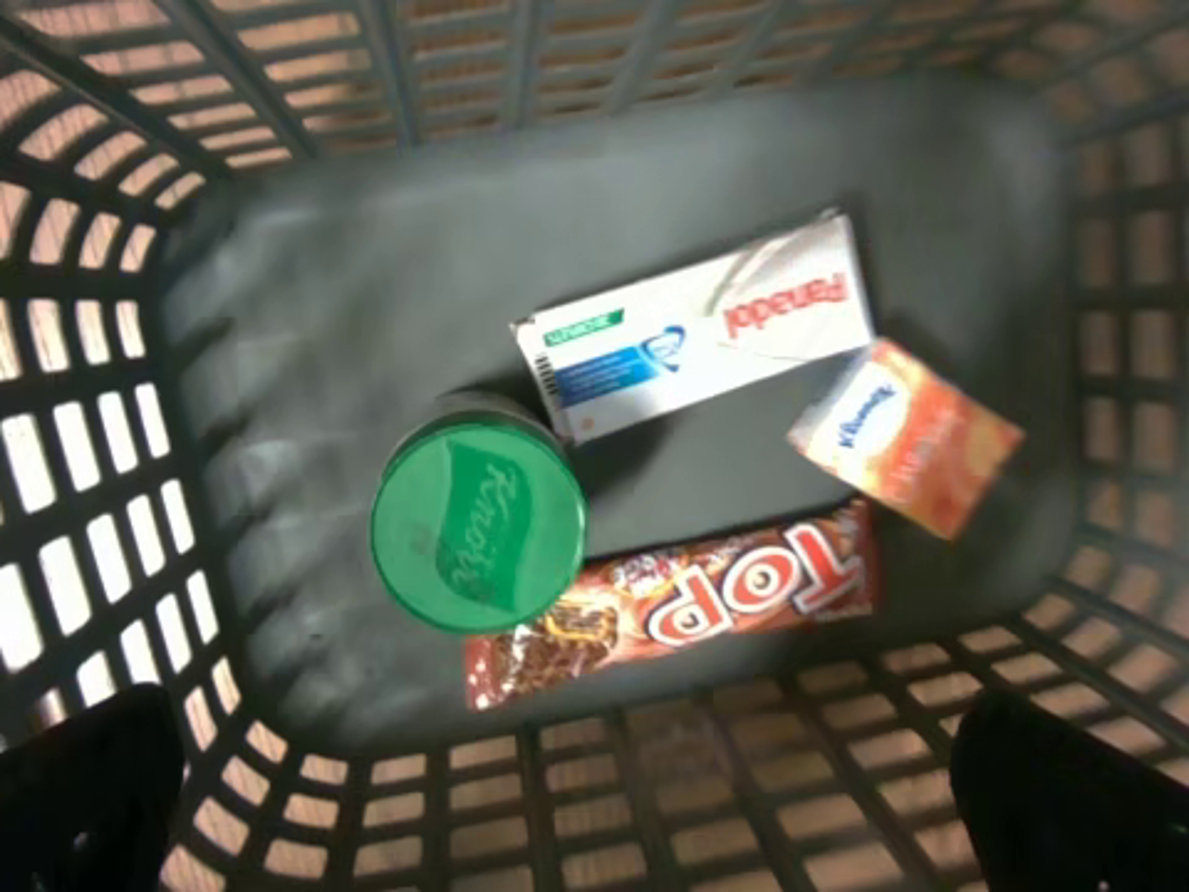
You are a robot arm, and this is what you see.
Q1. Would the green lid need a longer hook than the red-brown wrapper seen at (779, 578) to pull it in to the camera?
A1. no

Q2. With equal real widths, which would appear wider in the image: the orange wrapper seen at (897, 434) or the green lid?
A2. the green lid

Q3. In a frame centered on the orange wrapper seen at (897, 434) with image x pointing right, is the x coordinate of the green lid negative or positive?
A3. negative

Q4. Which piece, right or left, would the green lid land in if the picture were sliced top to bottom at a point between the green lid and the orange wrapper seen at (897, 434)?
A4. left

